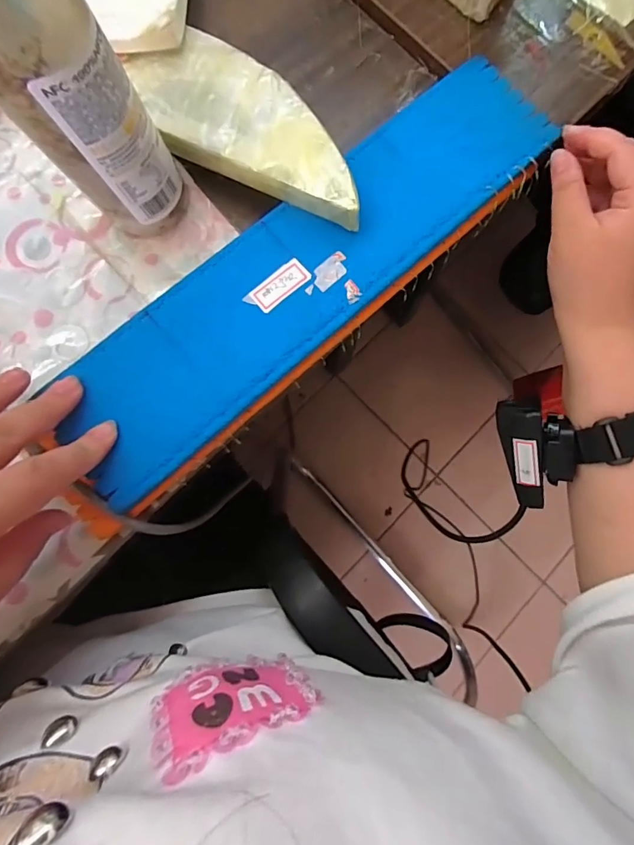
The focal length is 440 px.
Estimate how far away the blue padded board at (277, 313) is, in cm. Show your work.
Endpoints: (92, 486), (532, 105)
True span ≈ 34.6 cm
Span in the image = √((532 − 92)² + (486 − 105)²) = 582 px
Distance = focal length × true span ÷ span in the image = 440 × 34.6 ÷ 582 = 26.2 cm
